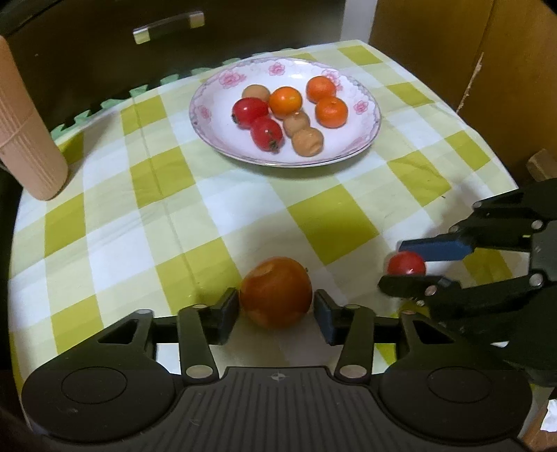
Input: 0.8 in wide hole, the brown round fruit at x=275, y=292 pass or not
Output: No.
